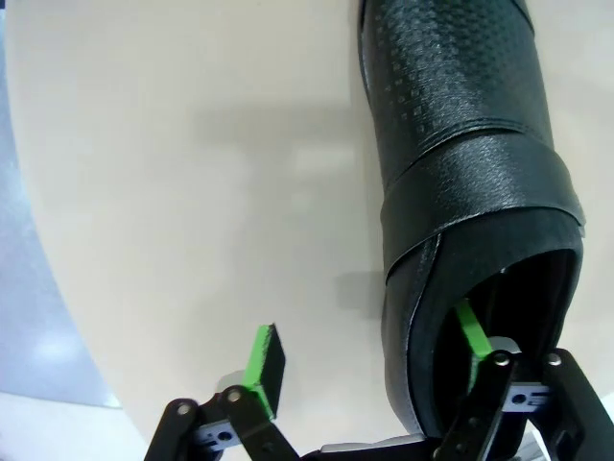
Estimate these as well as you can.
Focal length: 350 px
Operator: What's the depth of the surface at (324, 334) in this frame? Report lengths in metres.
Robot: Estimated at 0.203 metres.
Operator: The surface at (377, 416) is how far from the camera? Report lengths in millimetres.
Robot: Approximately 231 millimetres.
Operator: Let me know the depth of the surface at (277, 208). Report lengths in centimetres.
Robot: Somewhere near 17.6 centimetres.
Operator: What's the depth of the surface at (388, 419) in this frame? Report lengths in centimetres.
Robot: Roughly 23.2 centimetres from the viewpoint.
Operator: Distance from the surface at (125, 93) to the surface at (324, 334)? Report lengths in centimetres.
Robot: 17.6 centimetres
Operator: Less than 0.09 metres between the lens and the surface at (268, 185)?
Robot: No
